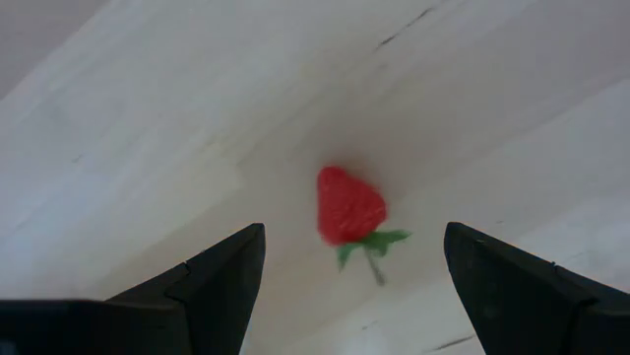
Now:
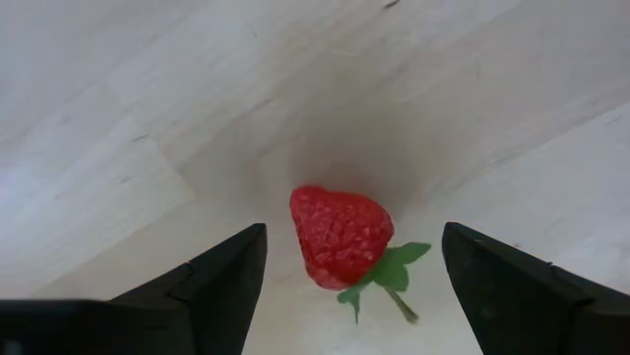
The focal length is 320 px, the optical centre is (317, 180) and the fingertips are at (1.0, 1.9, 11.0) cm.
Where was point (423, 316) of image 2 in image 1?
[392, 282]
